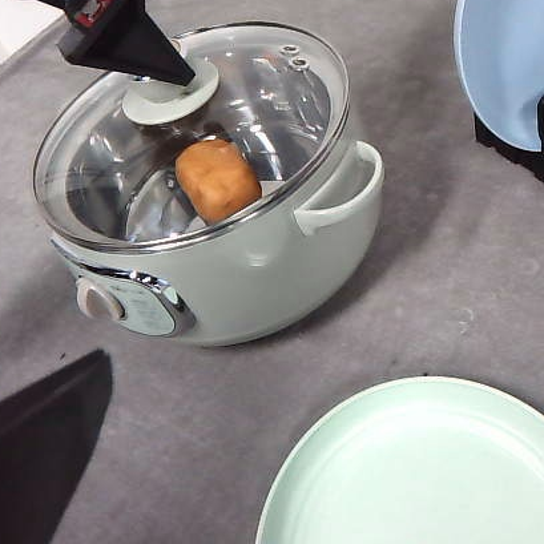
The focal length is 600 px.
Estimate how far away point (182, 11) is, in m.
0.85
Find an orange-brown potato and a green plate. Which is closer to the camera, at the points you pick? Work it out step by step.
Orange-brown potato: at (218, 181), depth ≈ 45.3 cm
Green plate: at (419, 460), depth ≈ 37.2 cm
Comparison: 37.2 < 45.3
Closer: green plate
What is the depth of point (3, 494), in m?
0.08
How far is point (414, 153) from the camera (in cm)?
56.2
